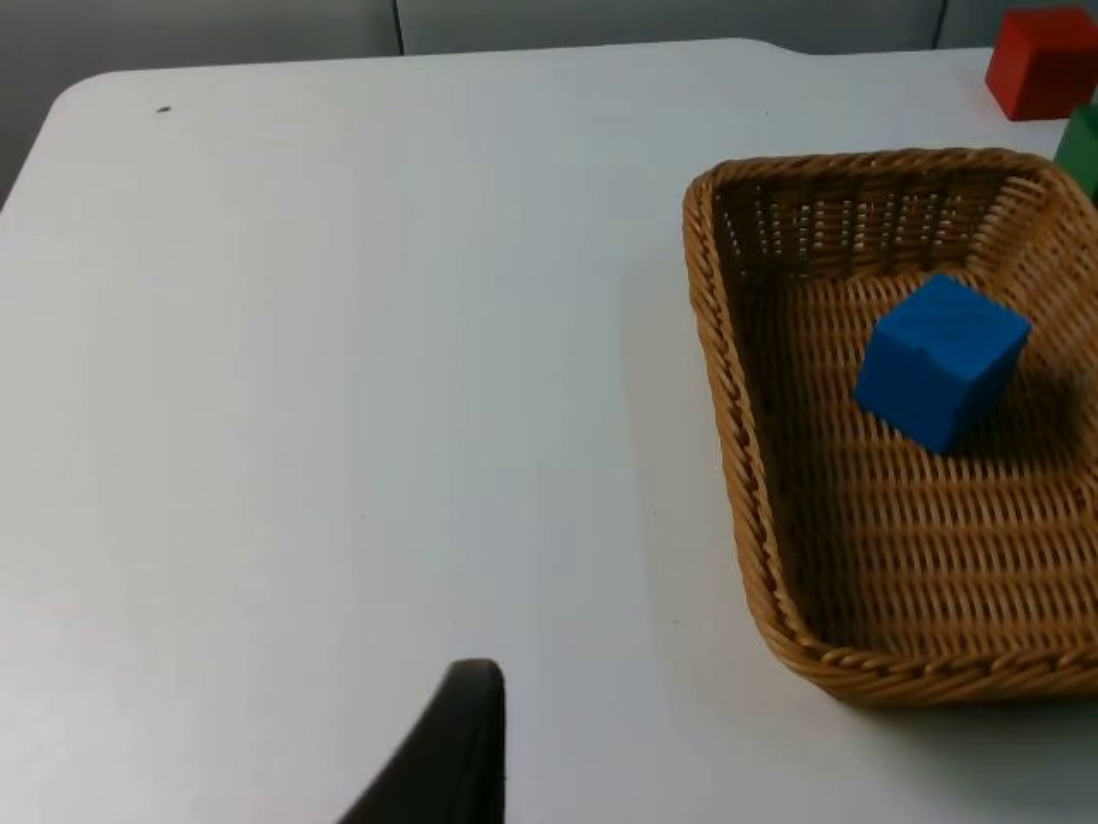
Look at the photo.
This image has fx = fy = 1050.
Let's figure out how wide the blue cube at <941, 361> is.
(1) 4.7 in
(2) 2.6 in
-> 2
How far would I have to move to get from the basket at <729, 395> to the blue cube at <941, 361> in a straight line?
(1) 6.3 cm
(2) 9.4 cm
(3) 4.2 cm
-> 2
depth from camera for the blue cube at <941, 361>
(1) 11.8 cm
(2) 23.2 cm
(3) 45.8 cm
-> 3
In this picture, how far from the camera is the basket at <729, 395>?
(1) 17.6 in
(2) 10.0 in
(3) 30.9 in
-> 1
